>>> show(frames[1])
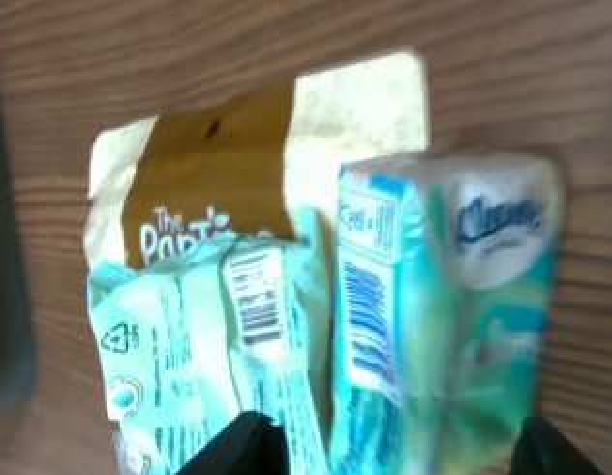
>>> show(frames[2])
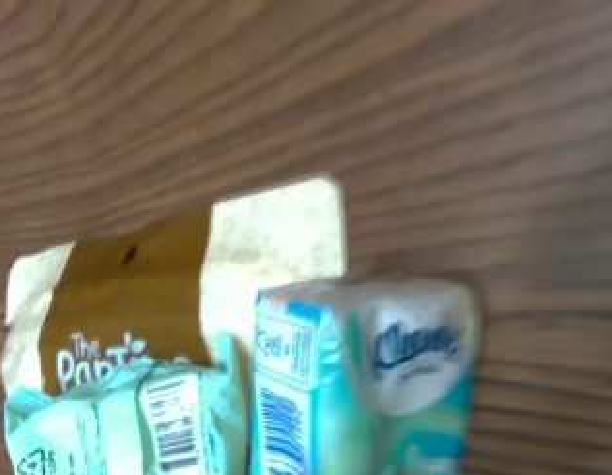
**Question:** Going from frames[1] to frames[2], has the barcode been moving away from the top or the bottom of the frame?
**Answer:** the top

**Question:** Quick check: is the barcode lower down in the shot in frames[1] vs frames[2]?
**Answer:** no

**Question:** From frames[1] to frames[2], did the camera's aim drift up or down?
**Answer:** up

